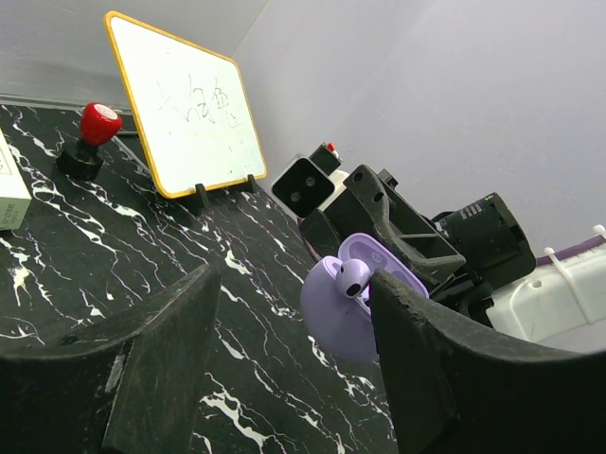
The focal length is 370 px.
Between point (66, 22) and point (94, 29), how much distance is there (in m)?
0.039

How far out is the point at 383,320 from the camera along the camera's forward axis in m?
0.124

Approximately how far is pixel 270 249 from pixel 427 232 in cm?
33.0

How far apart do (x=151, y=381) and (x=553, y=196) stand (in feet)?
2.141

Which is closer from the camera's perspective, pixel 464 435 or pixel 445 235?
pixel 464 435

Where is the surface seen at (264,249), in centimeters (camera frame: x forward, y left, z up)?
(53.8, 4.5, -2.8)

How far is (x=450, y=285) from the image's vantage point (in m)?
0.328

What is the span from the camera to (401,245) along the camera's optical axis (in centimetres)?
18.1

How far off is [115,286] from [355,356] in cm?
24.5

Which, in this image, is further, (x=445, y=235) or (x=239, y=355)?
(x=239, y=355)

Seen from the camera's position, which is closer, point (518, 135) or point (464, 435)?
point (464, 435)

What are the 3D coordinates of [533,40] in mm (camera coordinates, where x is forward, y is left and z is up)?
(539, -349, 279)

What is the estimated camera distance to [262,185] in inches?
27.69

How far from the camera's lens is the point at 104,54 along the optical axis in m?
0.509

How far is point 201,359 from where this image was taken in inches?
4.98

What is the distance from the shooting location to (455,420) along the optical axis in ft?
0.225

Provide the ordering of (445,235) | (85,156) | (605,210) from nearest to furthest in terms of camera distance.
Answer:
(445,235) < (85,156) < (605,210)

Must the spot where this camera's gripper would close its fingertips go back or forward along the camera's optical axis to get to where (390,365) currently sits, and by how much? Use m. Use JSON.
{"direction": "back", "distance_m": 0.034}

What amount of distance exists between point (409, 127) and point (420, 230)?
43.0 centimetres

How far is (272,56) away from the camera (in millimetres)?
690

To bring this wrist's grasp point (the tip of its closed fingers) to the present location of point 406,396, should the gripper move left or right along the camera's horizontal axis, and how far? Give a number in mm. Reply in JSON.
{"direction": "right", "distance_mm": 31}

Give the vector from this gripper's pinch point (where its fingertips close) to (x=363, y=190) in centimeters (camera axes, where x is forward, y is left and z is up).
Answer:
(11.1, -4.9, 4.6)

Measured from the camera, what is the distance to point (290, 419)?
13.39 inches

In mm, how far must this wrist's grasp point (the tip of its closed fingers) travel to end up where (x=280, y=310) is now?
316

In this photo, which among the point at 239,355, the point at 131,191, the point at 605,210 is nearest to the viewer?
the point at 239,355

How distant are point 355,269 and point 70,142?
0.367 m

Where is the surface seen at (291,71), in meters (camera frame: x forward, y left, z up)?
(0.682, 0.009, 0.292)
